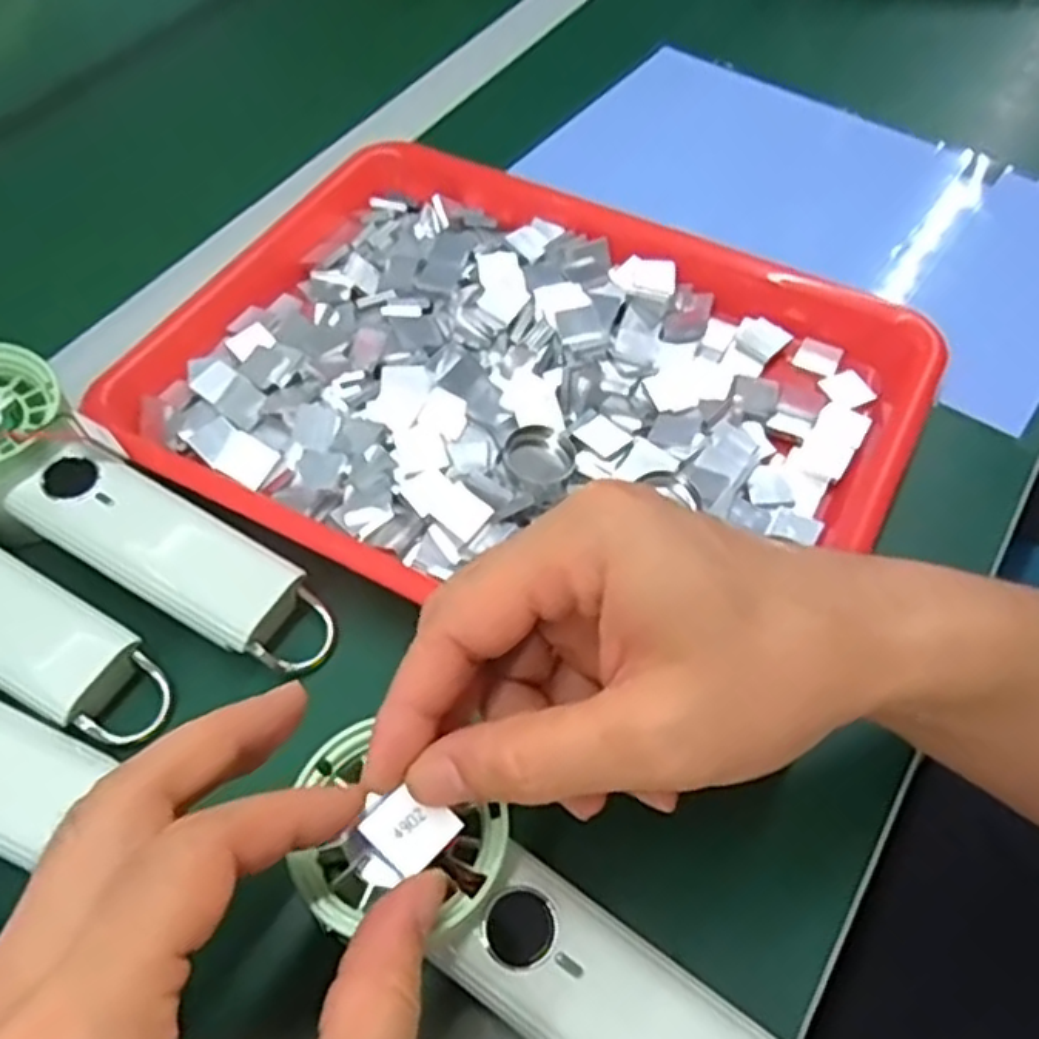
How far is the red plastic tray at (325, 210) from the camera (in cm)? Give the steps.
Edges: (177, 306), (877, 539)
Actual span: about 34.4 cm
Span in the image = sqrt((877 - 177)^2 + (539 - 306)^2) = 738 px
Focal length: about 870 px
Distance from the camera = focal length * actual span / span in the image = 870 * 34.4 / 738 = 40.6 cm
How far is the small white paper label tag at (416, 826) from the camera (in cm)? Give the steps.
Edges: (446, 808), (388, 870)
Actual span: about 2.2 cm
Span in the image = sqrt((446 - 388)^2 + (870 - 808)^2) = 85 px
Distance from the camera = focal length * actual span / span in the image = 870 * 2.2 / 85 = 22.5 cm
